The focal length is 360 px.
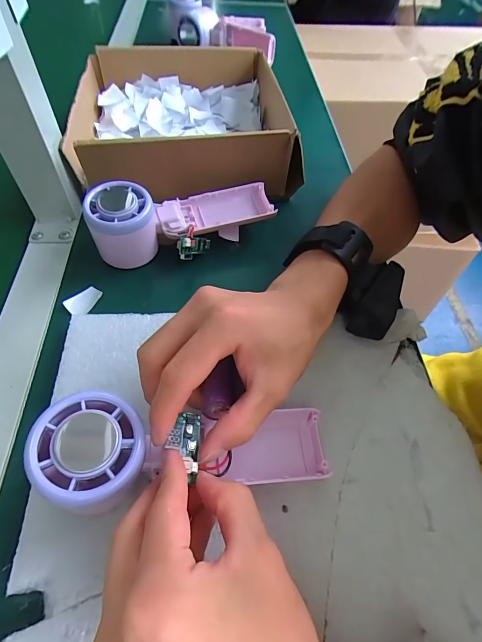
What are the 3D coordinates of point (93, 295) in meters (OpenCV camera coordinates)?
(-0.126, -0.022, 0.307)

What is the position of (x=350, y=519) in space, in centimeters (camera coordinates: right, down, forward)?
(6.6, 11.9, 21.7)

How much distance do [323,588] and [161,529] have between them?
0.115 meters

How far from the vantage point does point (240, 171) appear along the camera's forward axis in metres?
0.358

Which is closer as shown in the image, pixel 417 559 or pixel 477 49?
pixel 417 559

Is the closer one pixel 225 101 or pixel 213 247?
pixel 213 247

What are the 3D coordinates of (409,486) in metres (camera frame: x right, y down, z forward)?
(0.104, 0.102, 0.223)

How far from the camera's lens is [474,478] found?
0.227 metres

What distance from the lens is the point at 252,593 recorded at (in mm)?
135

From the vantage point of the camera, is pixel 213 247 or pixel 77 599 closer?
pixel 77 599

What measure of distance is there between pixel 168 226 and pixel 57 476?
216 mm

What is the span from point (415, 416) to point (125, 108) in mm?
446

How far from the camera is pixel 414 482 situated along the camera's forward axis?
22.5 centimetres

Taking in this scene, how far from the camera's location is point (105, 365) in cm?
26.4

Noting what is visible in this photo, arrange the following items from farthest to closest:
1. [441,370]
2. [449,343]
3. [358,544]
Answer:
1. [449,343]
2. [441,370]
3. [358,544]

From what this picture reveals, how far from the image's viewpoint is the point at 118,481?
0.176 meters

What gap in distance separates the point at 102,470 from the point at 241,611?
0.089m

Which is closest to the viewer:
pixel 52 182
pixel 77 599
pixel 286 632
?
pixel 286 632

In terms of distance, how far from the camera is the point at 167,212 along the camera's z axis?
324 millimetres

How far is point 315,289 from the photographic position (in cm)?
24.4

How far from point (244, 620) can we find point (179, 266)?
0.274m

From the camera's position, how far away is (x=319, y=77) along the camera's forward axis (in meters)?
0.784

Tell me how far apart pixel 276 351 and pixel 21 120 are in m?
0.270
